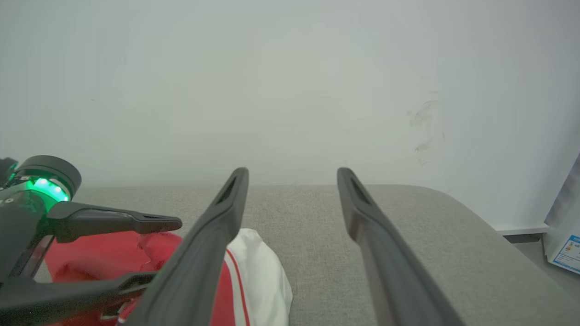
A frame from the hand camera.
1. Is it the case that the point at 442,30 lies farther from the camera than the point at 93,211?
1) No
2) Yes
2
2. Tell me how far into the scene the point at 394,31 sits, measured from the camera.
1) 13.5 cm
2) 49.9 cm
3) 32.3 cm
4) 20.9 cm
2
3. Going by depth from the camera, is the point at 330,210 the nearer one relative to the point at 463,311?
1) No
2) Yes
1
